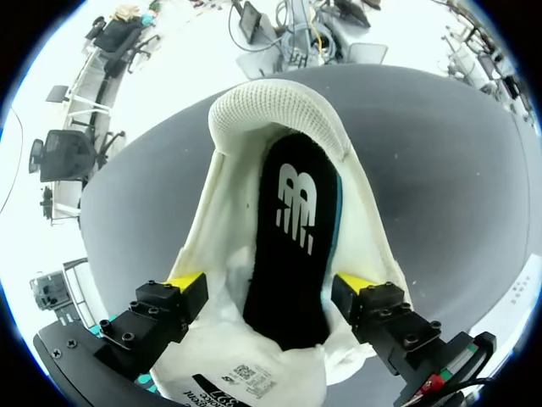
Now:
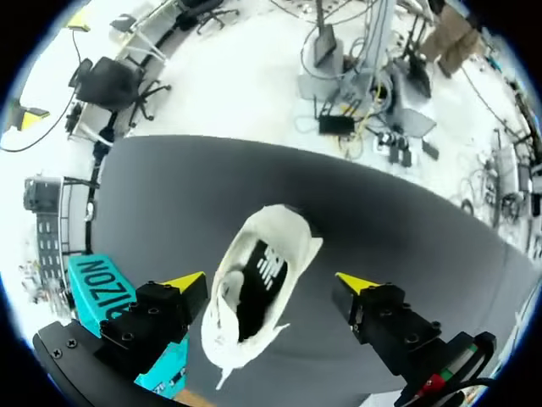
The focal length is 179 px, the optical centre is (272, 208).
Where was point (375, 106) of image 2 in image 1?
[323, 56]
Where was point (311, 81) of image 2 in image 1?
[252, 58]
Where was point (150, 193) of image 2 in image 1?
[124, 217]
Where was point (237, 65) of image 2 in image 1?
[177, 82]
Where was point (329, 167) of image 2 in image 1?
[308, 76]
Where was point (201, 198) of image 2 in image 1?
[173, 186]
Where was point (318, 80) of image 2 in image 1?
[258, 54]
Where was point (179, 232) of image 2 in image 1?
[165, 242]
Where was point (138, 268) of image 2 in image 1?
hidden
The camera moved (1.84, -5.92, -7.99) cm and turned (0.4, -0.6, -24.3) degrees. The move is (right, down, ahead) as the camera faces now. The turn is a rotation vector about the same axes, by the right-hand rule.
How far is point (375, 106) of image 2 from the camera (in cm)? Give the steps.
In image 1: (323, 56)
Lens distortion: too large to triangulate
Depth by eye: about 73.5 cm
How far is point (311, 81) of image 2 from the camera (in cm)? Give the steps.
In image 1: (252, 58)
Lens distortion: too large to triangulate
Depth by eye: about 70.0 cm
